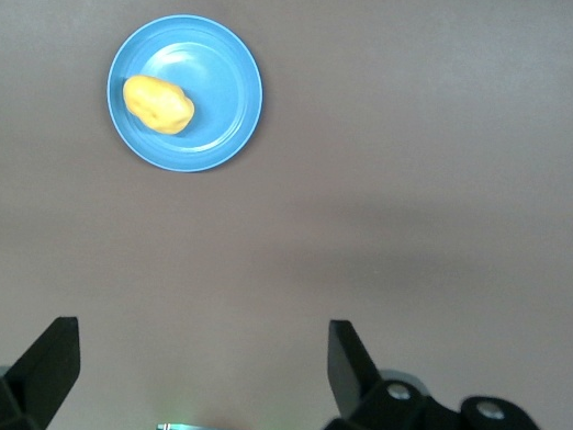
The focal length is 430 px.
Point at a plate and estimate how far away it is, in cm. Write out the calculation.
Pixel: (190, 52)
Opposite edges: (184, 14), (184, 171)
Size in pixels = 171 - 14 = 157 px
True size: about 20.0 cm
Depth = focal length * true size / size in pixels = 430 * 20.0 / 157 = 54.8 cm
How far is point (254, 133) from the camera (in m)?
0.578
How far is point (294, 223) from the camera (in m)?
0.605
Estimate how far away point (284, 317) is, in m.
0.636
